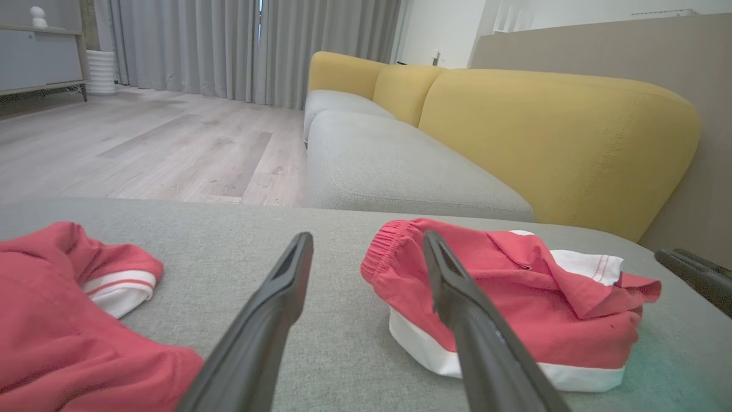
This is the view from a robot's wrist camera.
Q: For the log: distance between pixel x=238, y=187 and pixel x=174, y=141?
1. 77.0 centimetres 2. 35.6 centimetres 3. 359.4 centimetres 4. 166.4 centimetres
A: 1. 77.0 centimetres
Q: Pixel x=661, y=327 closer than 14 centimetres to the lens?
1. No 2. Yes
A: 1. No
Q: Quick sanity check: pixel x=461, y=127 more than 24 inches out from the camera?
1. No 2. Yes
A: 2. Yes
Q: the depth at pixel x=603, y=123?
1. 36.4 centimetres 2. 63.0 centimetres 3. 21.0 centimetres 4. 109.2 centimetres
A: 2. 63.0 centimetres
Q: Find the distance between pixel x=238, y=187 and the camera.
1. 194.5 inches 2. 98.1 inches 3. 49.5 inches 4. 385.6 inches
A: 3. 49.5 inches
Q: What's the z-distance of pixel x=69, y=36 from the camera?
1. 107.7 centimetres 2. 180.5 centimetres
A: 2. 180.5 centimetres
